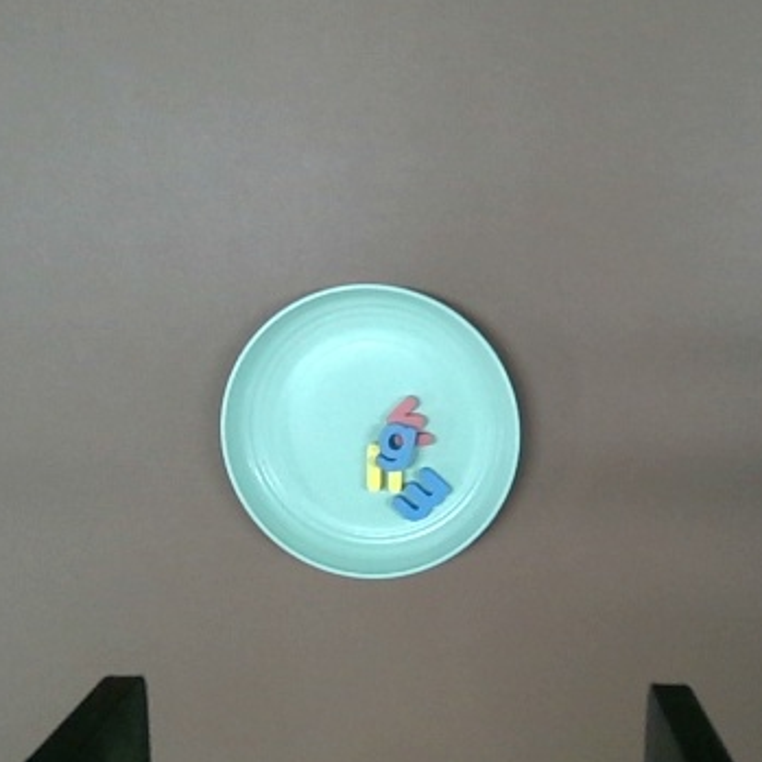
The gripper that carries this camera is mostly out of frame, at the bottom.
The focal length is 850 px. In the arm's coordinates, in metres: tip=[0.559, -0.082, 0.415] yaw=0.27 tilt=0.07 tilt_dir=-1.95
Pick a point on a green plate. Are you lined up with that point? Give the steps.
Green plate: pixel (317, 422)
Where the gripper would land: (464, 408)
Offset right in the image ≈ -0.102 m
Offset up in the image ≈ -0.009 m
Image right, in the arm's axes = (cos(yaw), sin(yaw)) = (cos(0.27), sin(0.27)) = (0.964, 0.267)
Image up, in the arm's axes = (-sin(yaw), cos(yaw)) = (-0.267, 0.964)
Move = offset right · image right + offset up · image up = -0.102 · (0.964, 0.267) + (-0.009) · (-0.267, 0.964) = (-0.096, -0.036) m
New position = tip + move = (0.559, -0.082) + (-0.096, -0.036) = (0.463, -0.118) m
Length of the move = √((-0.096)² + (-0.036)²) = 0.103 m
Lined up (within 0.02 m)? 0.103 ≥ 0.02, so no
